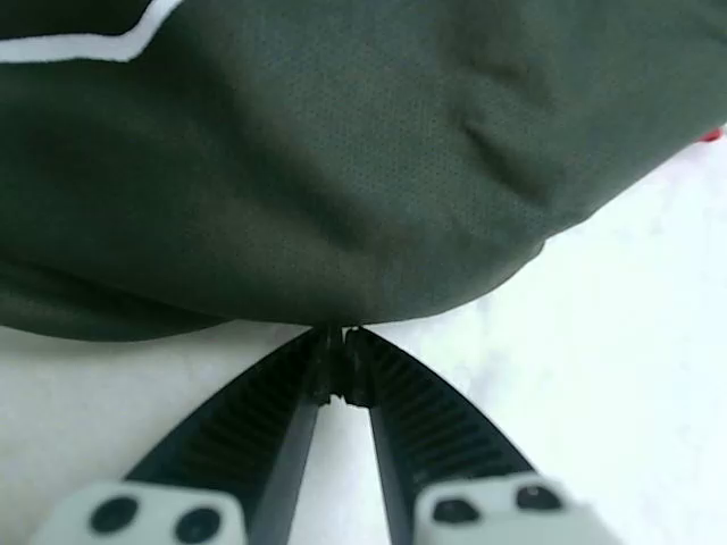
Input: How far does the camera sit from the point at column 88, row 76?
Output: Estimated at 0.115 m.
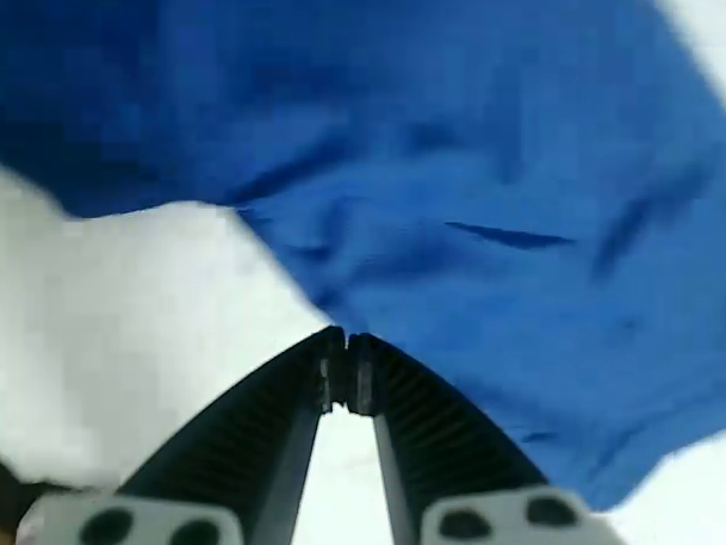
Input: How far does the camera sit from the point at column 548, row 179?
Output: Estimated at 0.178 m.
